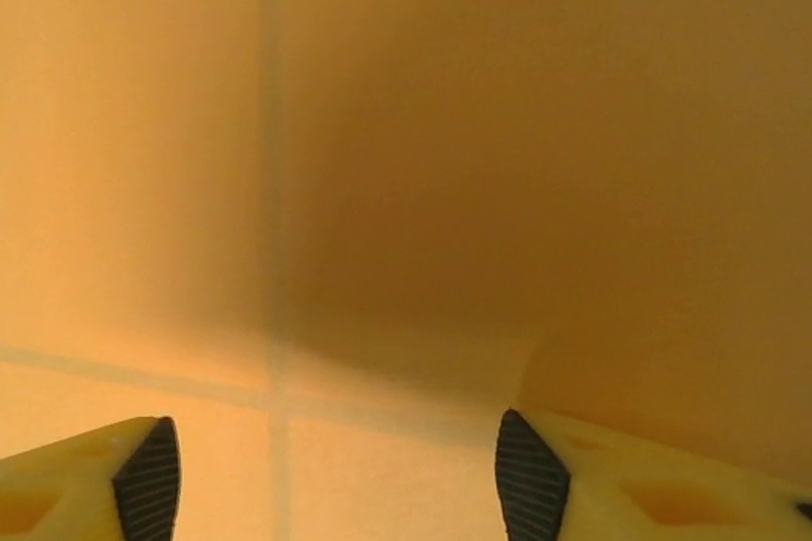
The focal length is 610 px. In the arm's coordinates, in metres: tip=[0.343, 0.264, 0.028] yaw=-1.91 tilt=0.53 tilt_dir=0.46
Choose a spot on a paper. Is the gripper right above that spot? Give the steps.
Paper: at (417, 154)
Spot straight below the gripper: (371, 405)
Gap right in the picture ≈ 0.009 m
Gap up in the picture ≈ 0.044 m
Picture right, in the arm's axes = (cos(yaw), sin(yaw)) = (cos(-1.91), sin(-1.91)) = (-0.333, -0.943)
Picture up, in the arm's axes = (-sin(yaw), cos(yaw)) = (0.943, -0.333)
Move = gap right × picture right + gap up × picture up = 0.009 × (-0.333, -0.943) + 0.044 × (0.943, -0.333) = (0.038, -0.023) m
New position = tip + move = (0.343, 0.264) + (0.038, -0.023) = (0.381, 0.241) m
Length of the move = √(0.038² + (-0.023)²) = 0.044 m
Lined up (within 0.02 m)? 0.044 ≥ 0.02, so no
